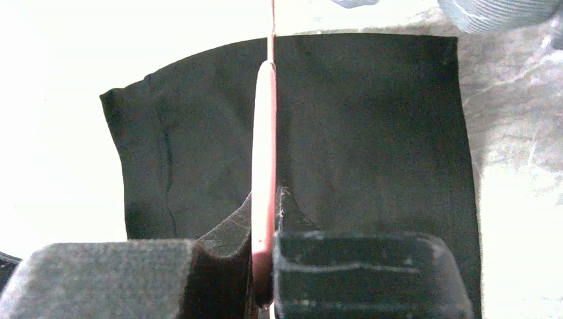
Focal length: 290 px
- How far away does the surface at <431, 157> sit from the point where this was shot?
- 214 mm.
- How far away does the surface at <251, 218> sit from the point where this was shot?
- 96 mm.
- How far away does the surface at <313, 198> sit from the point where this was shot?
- 250 mm.
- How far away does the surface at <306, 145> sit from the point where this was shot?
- 254 mm.
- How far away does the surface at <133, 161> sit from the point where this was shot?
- 326 mm.
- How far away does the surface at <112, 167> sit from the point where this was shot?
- 349 mm.
